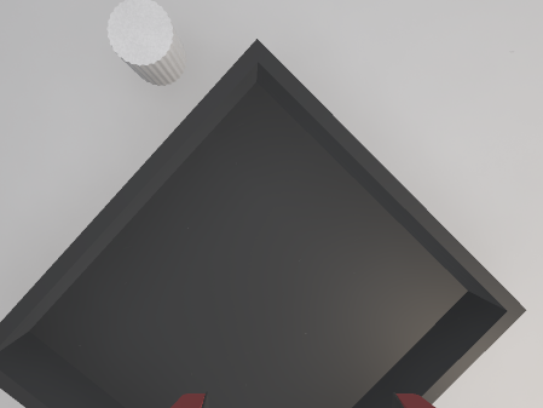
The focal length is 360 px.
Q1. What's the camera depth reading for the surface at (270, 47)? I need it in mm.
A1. 169 mm.

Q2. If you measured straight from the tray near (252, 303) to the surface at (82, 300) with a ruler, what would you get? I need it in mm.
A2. 81 mm.

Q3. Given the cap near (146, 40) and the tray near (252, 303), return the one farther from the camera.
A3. The tray.

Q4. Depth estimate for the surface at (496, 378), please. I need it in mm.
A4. 188 mm.

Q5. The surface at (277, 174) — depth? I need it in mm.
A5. 170 mm.

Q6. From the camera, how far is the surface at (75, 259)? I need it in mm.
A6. 139 mm.

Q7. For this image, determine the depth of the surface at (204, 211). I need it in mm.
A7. 169 mm.

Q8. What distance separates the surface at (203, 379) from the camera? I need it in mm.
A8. 174 mm.

